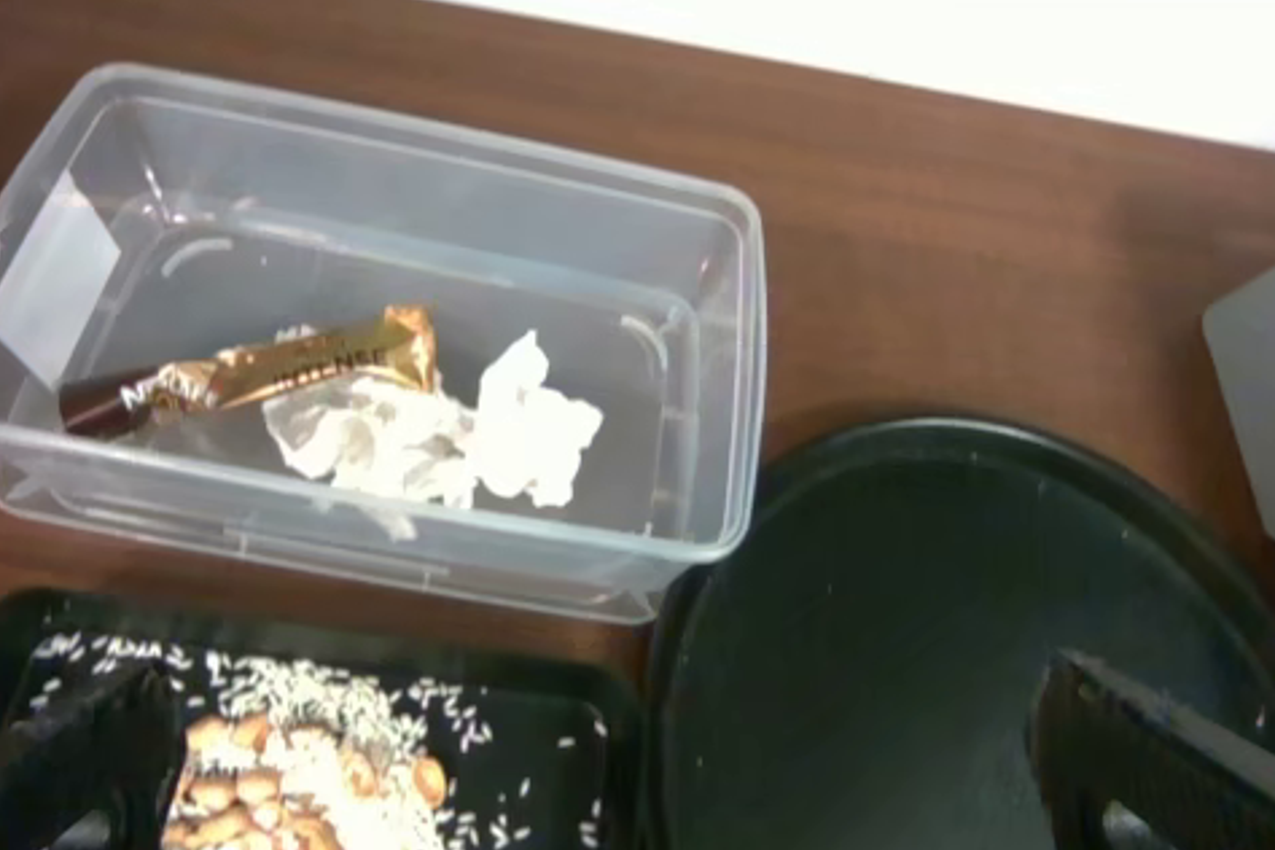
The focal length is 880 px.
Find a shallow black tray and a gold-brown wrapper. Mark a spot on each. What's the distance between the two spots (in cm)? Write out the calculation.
Shallow black tray: pixel (542, 700), depth ≈ 39.3 cm
Gold-brown wrapper: pixel (385, 348), depth ≈ 40.4 cm
Difference in the image plane ≈ 17.5 cm
Depth difference = 40.4 − 39.3 = 1.1 cm
Distance = √(difference in the image plane² + depth difference²) = √(17.5² + 1.1²) = 17.5 cm
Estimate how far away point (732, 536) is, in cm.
33.5
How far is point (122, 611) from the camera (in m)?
0.377
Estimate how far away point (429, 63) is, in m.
0.568
